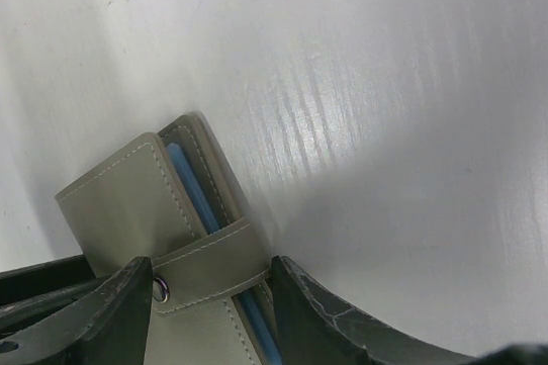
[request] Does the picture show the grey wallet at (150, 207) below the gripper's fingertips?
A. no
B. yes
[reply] A
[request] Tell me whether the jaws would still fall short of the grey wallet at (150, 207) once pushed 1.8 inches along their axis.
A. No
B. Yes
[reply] A
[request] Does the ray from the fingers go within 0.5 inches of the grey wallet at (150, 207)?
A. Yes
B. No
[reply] B
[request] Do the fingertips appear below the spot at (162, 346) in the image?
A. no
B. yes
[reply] A
